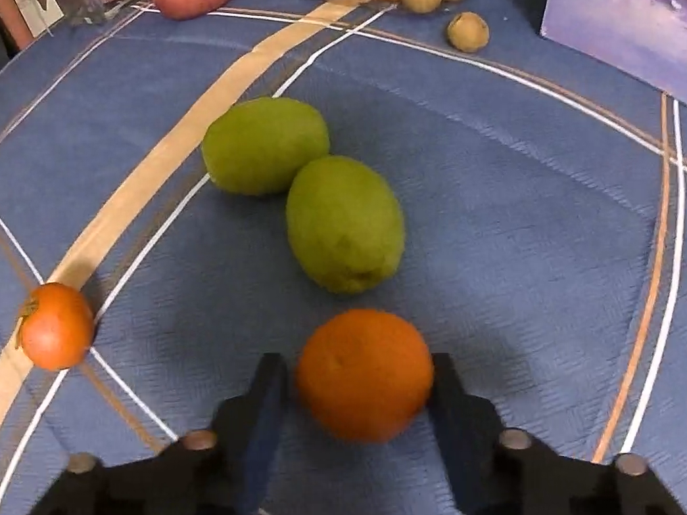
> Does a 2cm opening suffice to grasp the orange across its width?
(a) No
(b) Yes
a
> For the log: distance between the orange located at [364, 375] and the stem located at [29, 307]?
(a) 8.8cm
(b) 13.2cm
b
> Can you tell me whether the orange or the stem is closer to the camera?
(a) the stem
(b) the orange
b
